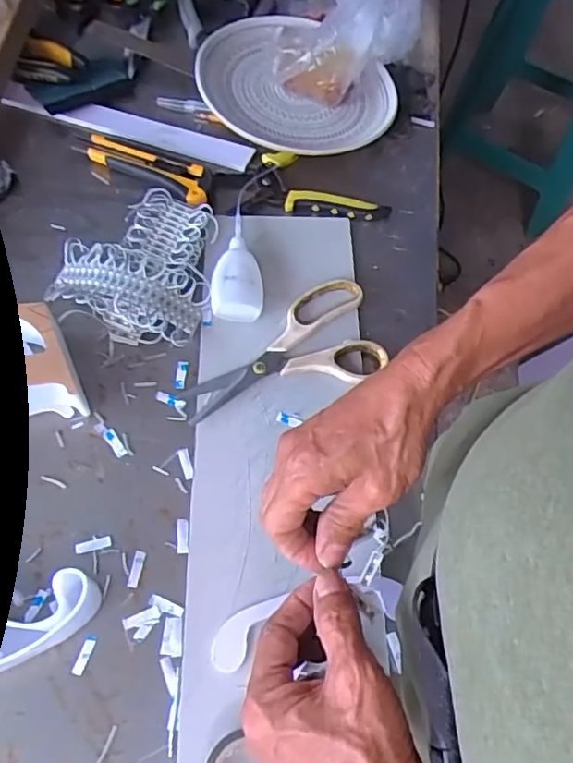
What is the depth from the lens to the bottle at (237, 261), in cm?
55.4
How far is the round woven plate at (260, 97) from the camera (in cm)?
63.0
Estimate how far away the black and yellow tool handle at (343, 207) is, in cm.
58.5
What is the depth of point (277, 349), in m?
0.503
